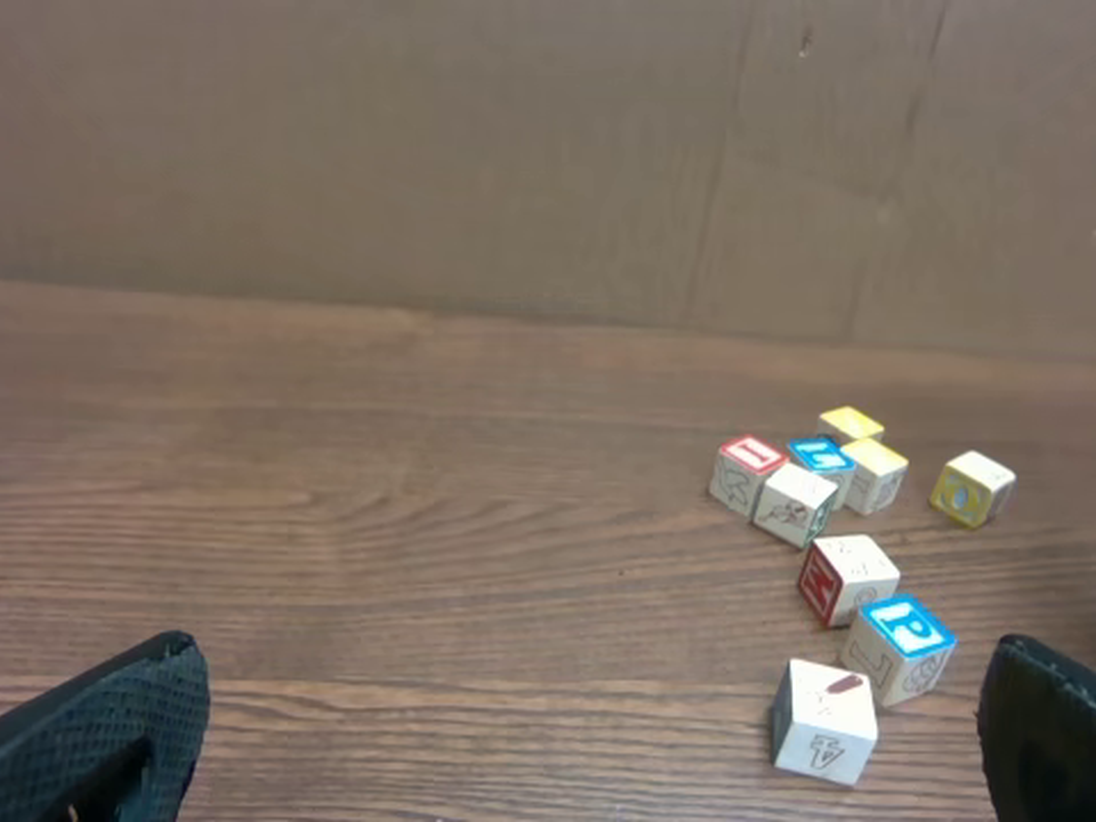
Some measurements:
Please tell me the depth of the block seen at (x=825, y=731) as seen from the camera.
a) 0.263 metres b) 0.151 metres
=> a) 0.263 metres
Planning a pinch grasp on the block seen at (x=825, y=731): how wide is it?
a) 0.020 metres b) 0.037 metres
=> b) 0.037 metres
